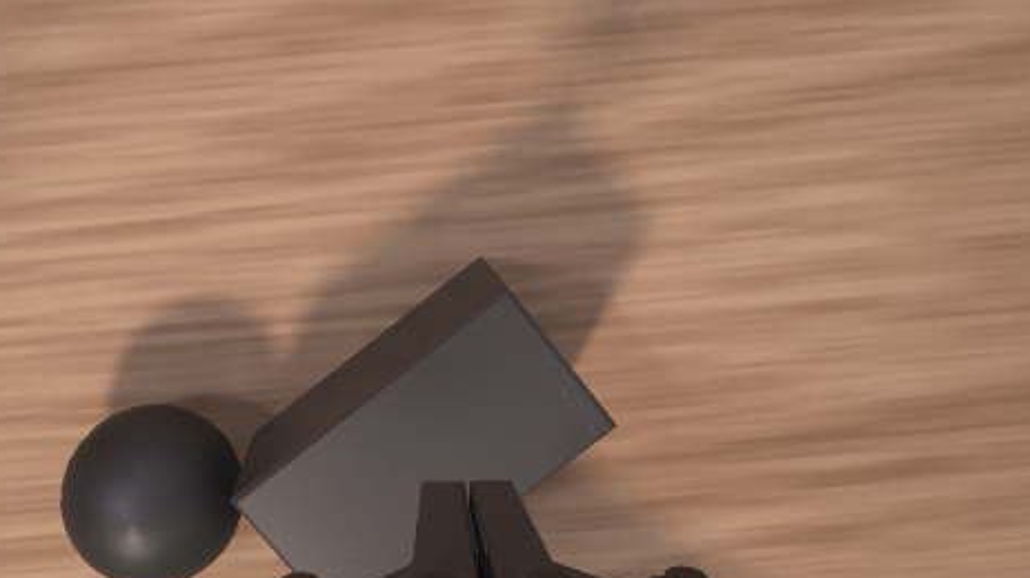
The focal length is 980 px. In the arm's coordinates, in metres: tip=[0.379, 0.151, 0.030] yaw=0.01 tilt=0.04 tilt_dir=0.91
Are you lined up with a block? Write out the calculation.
Block: at (414, 427)
Where the gripper would land: (442, 440)
Gap right in the image: about -0.006 m
Gap up in the image: about 0.003 m
Image right, in the arm's axes = (cos(yaw), sin(yaw)) = (cos(0.01), sin(0.01)) = (1.000, 0.010)
Image up, in the arm's axes = (-sin(yaw), cos(yaw)) = (-0.010, 1.000)
Move = gap right * image right + gap up * image up = -0.006 * (1.000, 0.010) + 0.003 * (-0.010, 1.000) = (-0.006, 0.003) m
Target = tip + move = (0.379, 0.151) + (-0.006, 0.003) = (0.373, 0.154) m
Length of the move = sqrt((-0.006)^2 + 0.003^2) = 0.007 m
Lined up (within 0.02 m)? 0.007 < 0.02, so yes
